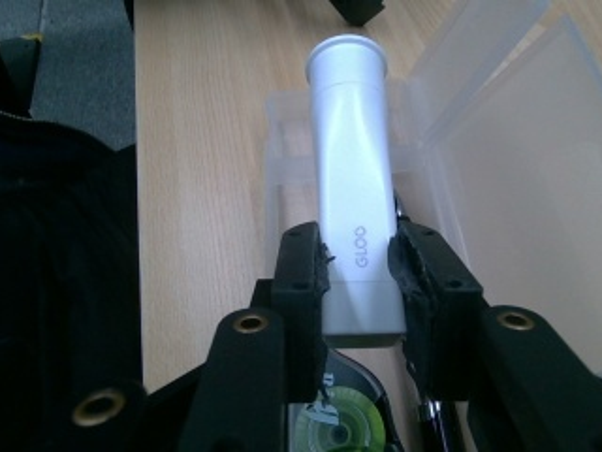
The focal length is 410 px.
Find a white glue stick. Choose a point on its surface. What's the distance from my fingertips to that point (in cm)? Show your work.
Where the fingertips would meet: at (355, 249), depth: about 11.2 cm
White glue stick: at (352, 189), depth: about 11.3 cm
Forward = object depth - fingertip depth = 11.3 - 11.2 = 0.1 cm
Right of the fingertips: about -0.1 cm
Down from the fingertips: about -1.7 cm
Total distance = sqrt(forward^2 + right^2 + down^2) = sqrt(0.1^2 + (-0.1)^2 + (-1.7)^2) = 1.7 cm
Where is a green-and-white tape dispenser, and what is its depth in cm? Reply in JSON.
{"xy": [339, 428], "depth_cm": 13.9}
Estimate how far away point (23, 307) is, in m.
0.20
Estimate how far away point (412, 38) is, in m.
0.24
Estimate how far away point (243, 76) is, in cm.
23.9
